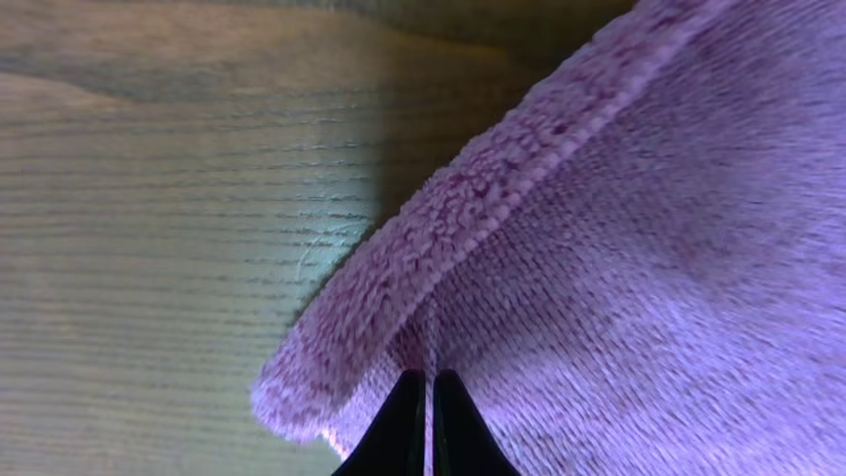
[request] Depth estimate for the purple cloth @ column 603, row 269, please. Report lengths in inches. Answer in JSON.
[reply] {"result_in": 3.5}
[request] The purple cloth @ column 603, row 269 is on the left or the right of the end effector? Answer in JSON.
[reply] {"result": "right"}
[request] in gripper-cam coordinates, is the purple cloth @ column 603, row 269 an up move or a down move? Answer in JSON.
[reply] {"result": "up"}
